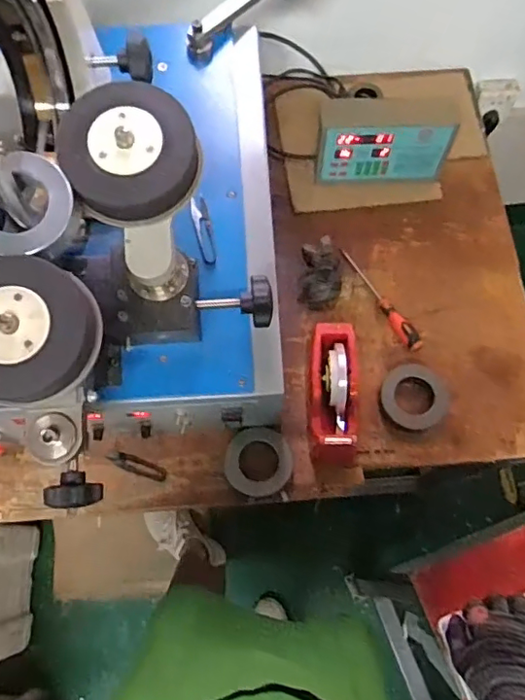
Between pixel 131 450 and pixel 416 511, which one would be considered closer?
pixel 131 450

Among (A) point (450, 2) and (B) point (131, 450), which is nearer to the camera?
(B) point (131, 450)

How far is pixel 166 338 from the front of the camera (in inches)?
27.72

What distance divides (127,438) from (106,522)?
0.60m

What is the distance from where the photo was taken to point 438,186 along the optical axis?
1001mm

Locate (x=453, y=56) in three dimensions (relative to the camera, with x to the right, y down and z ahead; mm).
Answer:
(369, -567, 1071)

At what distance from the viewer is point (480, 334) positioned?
926mm

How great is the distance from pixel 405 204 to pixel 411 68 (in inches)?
11.12

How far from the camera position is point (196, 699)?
53.9 centimetres

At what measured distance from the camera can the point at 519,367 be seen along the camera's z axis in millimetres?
907

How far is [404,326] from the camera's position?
36.17 inches

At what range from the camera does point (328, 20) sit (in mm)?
980

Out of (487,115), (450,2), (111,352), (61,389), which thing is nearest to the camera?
(61,389)

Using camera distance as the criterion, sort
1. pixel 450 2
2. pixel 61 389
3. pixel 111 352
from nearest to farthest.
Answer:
pixel 61 389
pixel 111 352
pixel 450 2

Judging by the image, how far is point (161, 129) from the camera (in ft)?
1.78

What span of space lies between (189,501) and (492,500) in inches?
35.48

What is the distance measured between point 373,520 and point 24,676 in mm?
904

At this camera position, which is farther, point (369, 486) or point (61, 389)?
point (369, 486)

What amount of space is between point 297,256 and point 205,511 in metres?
0.71

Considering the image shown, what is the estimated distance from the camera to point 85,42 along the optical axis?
0.69 meters

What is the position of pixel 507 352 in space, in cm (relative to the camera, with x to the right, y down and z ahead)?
(40.3, 0.4, 91.2)

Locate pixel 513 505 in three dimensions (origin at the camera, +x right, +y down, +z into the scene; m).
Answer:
(0.640, 0.395, 1.411)

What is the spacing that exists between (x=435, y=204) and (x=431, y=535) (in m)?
0.83
